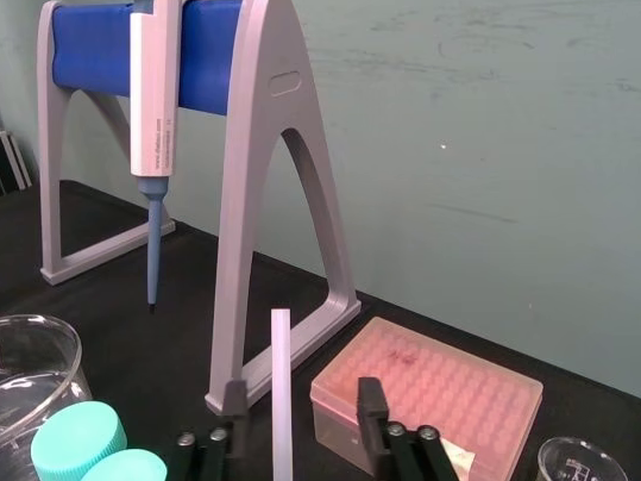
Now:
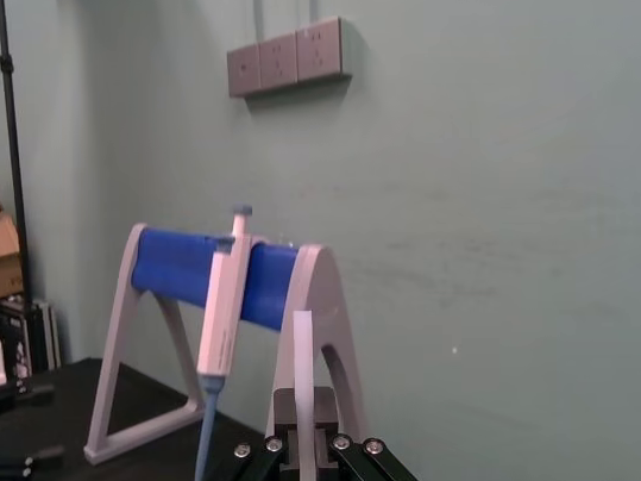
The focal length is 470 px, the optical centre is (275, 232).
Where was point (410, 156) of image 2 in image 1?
out of view
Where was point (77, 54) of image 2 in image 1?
out of view
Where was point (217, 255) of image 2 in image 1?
[135, 15]
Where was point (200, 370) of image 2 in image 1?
[134, 172]
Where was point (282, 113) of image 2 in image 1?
out of view
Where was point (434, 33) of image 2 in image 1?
out of view
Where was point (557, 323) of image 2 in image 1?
[565, 107]
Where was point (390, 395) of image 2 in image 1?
[371, 200]
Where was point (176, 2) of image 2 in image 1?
out of view
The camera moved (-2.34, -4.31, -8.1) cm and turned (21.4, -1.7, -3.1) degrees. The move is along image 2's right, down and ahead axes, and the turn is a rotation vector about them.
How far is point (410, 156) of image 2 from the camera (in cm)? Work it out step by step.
Match in image 1: out of view, so can't triangulate
Depth ≈ 70.7 cm
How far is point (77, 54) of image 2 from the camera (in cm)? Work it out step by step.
Match in image 1: out of view, so can't triangulate
Depth ≈ 136.6 cm
